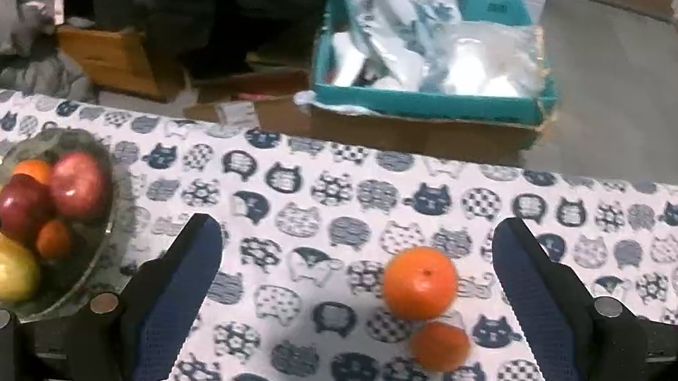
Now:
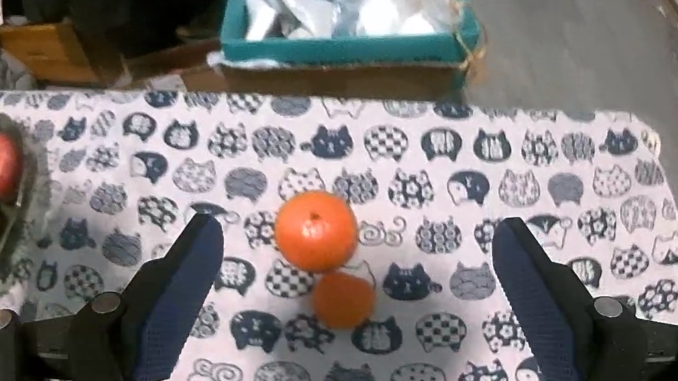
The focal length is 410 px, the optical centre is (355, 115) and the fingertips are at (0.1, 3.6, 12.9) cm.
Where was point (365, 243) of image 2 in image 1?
[458, 295]
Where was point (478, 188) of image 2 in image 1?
[556, 250]
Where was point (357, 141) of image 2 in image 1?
[456, 200]
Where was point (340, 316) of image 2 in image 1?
[434, 360]
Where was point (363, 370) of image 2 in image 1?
out of view
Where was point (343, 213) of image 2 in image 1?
[449, 269]
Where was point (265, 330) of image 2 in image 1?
[364, 371]
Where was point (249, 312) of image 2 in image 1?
[349, 354]
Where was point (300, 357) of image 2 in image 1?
out of view
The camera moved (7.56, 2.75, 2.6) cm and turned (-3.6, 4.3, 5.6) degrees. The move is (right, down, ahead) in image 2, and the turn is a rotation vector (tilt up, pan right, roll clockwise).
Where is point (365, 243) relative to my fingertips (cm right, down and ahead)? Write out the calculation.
Match in image 1: (458, 295)
Lens distortion: too large to triangulate
Depth ≈ 33.8 cm
Right of the camera ≈ 0.9 cm
Down from the camera ≈ 10.9 cm
From the fingertips = (right, down, depth) − fingertips = (0.9, 10.9, 33.8) − (0.1, 3.6, 12.9) = (0.8, 7.3, 20.9) cm
If I closed now, would that point be between the fingertips? no
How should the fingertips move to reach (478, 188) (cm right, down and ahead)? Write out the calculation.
Match in image 1: (556, 250)
Lens distortion: too large to triangulate
Depth ≈ 36.2 cm
Right of the camera ≈ 11.3 cm
Down from the camera ≈ 6.7 cm
From the fingertips = (right, down, depth) − fingertips = (11.3, 6.7, 36.2) − (0.1, 3.6, 12.9) = (11.2, 3.1, 23.3) cm
If I closed now, would that point be between the fingertips? no
